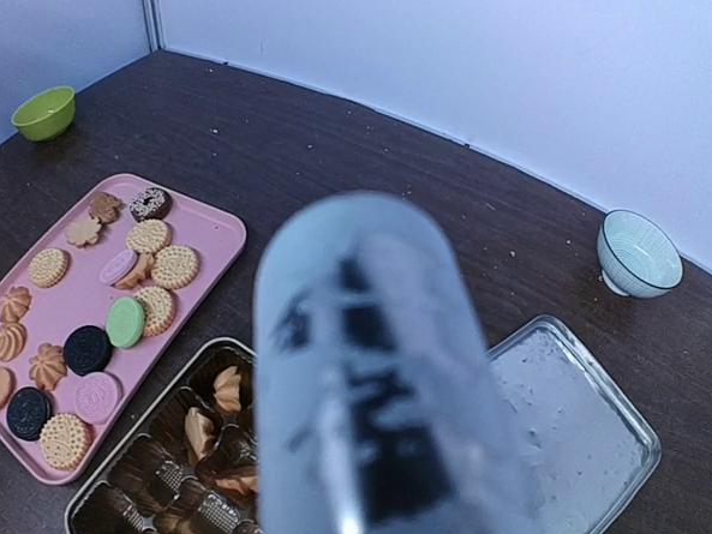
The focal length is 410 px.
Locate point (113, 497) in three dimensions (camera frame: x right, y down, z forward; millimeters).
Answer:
(-161, 151, 206)

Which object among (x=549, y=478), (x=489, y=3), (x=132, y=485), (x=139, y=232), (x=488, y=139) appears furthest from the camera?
(x=488, y=139)

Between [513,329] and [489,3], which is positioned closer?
[513,329]

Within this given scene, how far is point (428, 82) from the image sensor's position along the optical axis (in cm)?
52.7

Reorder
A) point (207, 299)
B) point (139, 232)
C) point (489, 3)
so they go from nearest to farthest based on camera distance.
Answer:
point (207, 299)
point (139, 232)
point (489, 3)

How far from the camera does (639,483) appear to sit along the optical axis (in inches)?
10.19

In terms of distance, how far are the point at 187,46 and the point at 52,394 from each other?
0.71m

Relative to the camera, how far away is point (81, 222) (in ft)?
1.23

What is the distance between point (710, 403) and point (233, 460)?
1.540 ft

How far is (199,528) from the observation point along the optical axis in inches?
8.55

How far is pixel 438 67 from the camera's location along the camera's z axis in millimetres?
504

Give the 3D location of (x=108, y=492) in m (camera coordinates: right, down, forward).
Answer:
(-0.162, 0.146, 0.204)

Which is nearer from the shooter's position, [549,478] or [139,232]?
[549,478]

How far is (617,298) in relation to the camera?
390 millimetres

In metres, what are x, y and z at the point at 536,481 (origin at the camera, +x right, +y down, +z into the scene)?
(0.139, 0.168, 0.266)

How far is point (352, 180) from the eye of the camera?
1.531 ft

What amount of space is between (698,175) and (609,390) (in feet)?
1.07

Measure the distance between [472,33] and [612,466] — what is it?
0.51 meters

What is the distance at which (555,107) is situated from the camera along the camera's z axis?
1.490 feet

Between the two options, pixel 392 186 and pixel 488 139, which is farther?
pixel 488 139

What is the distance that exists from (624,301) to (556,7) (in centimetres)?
35.2

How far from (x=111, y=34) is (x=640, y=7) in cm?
89.5

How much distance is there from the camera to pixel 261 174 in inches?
18.17
